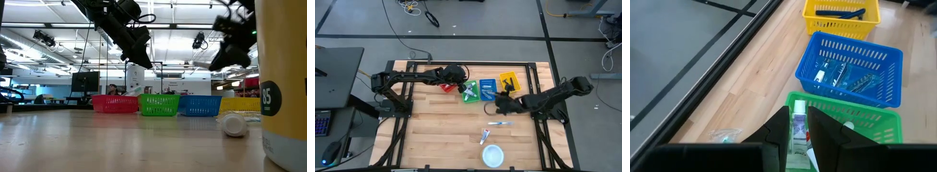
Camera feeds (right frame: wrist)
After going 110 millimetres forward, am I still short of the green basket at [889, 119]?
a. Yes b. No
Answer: b
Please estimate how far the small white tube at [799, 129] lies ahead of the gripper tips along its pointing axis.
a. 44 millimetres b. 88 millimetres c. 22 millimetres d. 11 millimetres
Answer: b
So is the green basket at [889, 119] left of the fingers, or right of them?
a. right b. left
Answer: a
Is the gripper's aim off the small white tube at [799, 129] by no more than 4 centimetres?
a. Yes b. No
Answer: b
